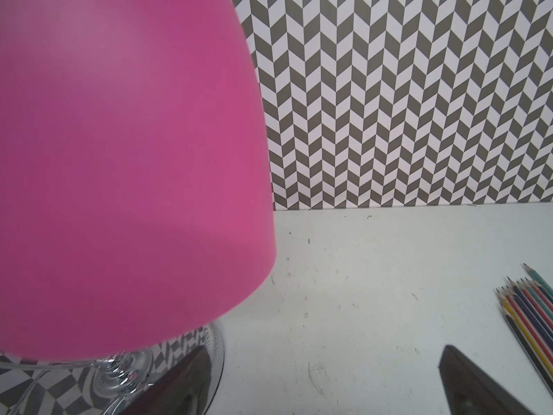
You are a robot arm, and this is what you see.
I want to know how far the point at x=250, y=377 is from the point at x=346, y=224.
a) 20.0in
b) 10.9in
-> b
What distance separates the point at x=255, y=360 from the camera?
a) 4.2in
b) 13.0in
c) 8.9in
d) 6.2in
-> c
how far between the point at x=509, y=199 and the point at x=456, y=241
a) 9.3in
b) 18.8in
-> a
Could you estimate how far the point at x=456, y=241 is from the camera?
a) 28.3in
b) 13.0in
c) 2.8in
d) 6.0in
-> b
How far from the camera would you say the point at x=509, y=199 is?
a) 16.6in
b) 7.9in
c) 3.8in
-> a
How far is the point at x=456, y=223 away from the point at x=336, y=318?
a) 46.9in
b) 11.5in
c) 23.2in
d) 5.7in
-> b
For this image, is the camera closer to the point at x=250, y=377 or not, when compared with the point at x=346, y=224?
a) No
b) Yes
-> b
